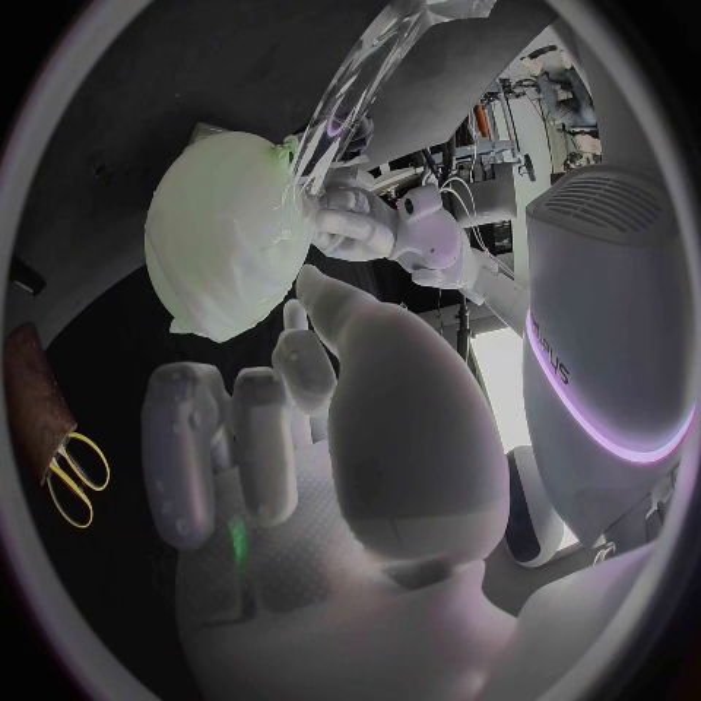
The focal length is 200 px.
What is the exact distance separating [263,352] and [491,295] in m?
0.886

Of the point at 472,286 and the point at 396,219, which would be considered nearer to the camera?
the point at 396,219

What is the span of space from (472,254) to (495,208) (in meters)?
1.088

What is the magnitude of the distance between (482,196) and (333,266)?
3.888 ft

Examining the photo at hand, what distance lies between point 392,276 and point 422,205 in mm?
2536

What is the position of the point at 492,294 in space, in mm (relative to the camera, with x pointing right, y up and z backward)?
(374, 113, -407)

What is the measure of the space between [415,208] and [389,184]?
4.632 ft

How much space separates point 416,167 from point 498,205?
1.995 ft

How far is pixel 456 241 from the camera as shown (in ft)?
0.831

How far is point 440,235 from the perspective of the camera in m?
0.251

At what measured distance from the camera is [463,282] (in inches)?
15.34

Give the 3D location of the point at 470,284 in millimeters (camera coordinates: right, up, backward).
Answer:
(311, 130, -417)

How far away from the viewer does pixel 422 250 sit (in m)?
0.263

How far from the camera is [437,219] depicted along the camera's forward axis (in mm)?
243

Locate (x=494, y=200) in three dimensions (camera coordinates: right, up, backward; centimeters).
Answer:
(100.1, 80.1, -94.4)

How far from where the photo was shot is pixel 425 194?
0.700 ft

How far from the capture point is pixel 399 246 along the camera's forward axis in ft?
0.880

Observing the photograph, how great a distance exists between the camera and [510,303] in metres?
0.379

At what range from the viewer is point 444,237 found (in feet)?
0.824
